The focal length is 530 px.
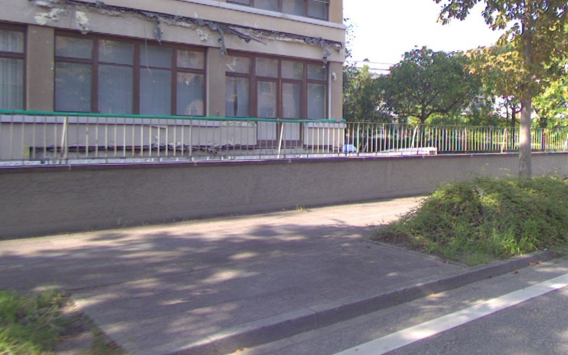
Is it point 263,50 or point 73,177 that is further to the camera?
point 263,50

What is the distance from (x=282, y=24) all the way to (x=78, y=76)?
7.95 metres

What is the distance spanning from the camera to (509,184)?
25.9 feet

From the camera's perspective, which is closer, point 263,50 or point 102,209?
point 102,209

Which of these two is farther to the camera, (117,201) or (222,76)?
(222,76)

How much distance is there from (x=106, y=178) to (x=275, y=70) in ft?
45.7

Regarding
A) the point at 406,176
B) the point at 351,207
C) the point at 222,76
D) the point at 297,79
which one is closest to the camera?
the point at 351,207

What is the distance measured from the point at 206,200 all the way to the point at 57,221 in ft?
7.83

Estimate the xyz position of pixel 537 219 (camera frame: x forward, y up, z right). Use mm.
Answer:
(7159, -556, 3499)

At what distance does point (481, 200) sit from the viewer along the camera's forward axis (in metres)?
7.43

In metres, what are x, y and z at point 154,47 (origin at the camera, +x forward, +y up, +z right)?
(18.70, 4.38, -4.50)

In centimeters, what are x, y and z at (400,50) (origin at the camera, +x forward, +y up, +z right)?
(3979, 943, 896)

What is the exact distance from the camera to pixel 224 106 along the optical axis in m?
20.0

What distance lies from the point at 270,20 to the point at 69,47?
740 cm

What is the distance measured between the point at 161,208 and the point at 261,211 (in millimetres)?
1878

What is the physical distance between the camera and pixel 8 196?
306 inches

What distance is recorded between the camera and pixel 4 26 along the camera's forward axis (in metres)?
15.8

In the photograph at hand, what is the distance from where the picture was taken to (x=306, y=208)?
409 inches

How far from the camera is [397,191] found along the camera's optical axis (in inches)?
486

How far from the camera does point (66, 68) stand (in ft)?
56.2

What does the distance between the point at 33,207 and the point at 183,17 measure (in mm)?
12027

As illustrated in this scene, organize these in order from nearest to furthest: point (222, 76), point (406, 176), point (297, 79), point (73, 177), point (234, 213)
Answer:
point (73, 177) → point (234, 213) → point (406, 176) → point (222, 76) → point (297, 79)

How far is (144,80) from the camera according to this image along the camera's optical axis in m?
18.6
